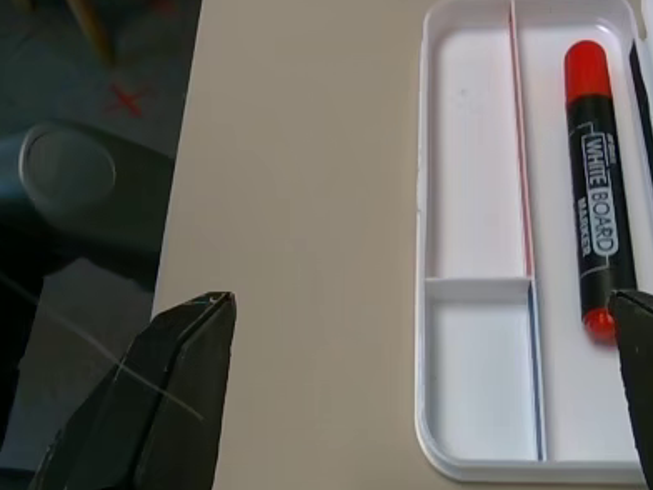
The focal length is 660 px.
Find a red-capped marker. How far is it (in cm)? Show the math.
Position in the image: (602, 219)
Edge pixels: (574, 193), (624, 189)
Size in the image = √((624 - 574)² + (193 - 189)²) = 50 px
Physical size ≈ 1.6 cm
Depth = focal length × physical size / size in the image = 660 × 1.6 / 50 = 21.1 cm
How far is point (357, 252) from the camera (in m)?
0.240
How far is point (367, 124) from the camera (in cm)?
26.6
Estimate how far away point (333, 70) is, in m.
0.281
